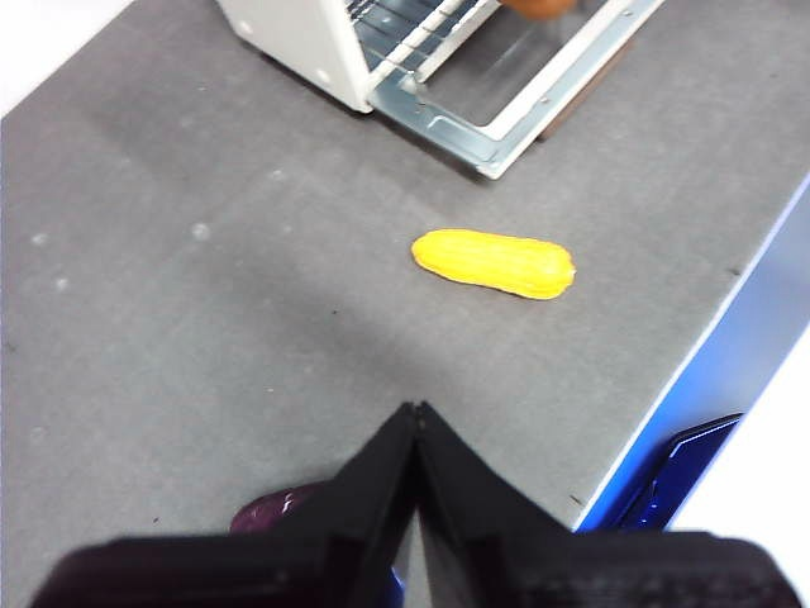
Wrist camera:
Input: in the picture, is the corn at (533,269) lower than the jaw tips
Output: No.
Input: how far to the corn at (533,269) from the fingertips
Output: Straight-line range from the fingertips to the corn at (533,269): 0.337 metres.
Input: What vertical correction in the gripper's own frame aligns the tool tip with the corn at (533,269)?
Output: The up/down offset of the corn at (533,269) from the tool axis, in gripper coordinates, is 0.058 metres down.
